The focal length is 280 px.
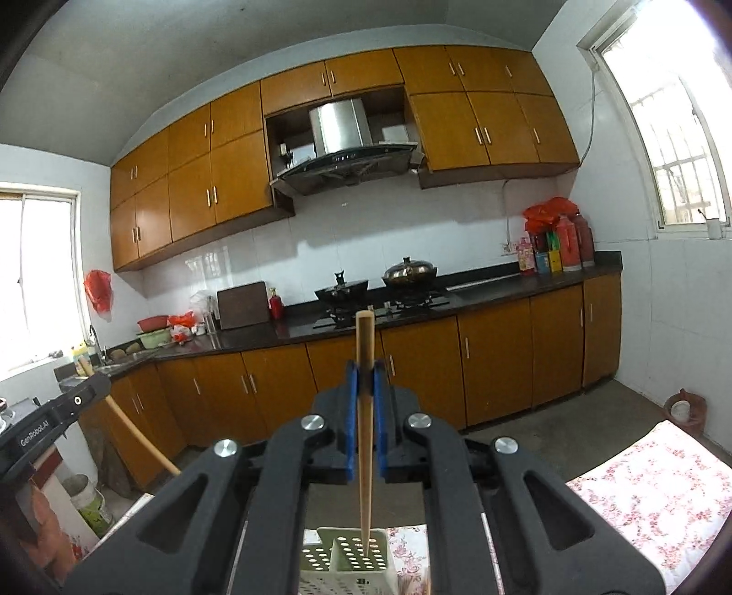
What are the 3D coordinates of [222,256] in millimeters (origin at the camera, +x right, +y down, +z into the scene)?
(-1109, -332, 1978)

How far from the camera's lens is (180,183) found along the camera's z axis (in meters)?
1.53

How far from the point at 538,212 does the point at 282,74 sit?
2.01 m

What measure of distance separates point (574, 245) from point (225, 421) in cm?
247.4

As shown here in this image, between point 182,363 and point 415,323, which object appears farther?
point 182,363

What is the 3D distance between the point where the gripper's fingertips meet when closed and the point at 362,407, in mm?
17

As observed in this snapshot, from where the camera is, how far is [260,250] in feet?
6.39

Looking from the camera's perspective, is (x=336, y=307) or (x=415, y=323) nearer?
(x=415, y=323)

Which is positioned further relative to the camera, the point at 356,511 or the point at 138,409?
the point at 138,409

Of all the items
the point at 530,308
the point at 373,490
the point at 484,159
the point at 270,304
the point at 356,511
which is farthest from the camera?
the point at 270,304

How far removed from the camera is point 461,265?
6.075 ft

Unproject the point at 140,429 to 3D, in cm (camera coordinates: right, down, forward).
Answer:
(-140.1, 81.6, 118.6)

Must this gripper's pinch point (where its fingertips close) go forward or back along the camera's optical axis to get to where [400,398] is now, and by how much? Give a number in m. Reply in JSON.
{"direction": "back", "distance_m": 0.035}

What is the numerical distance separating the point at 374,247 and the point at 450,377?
98.8 centimetres

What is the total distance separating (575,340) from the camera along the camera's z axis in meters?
1.29

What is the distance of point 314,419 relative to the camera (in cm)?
8.0

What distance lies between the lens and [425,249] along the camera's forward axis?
1.86m

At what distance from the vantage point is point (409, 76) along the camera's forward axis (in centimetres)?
135.4

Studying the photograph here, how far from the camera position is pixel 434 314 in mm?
1331

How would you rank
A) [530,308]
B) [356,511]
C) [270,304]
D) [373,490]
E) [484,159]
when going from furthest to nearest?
[270,304], [484,159], [530,308], [373,490], [356,511]

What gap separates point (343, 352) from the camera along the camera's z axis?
1.39m

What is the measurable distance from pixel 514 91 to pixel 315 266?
1897 mm

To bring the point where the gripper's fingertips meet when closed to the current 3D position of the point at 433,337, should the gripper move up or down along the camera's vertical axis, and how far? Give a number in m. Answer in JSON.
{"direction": "down", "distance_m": 0.152}

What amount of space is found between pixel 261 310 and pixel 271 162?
3.361 feet

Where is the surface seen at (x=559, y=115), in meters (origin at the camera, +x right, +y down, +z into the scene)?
(1.366, -1.289, 1.295)

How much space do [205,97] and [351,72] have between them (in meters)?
1.19

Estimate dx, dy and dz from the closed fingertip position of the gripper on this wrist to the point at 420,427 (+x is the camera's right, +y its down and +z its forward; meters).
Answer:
(0.015, 0.001, -0.053)
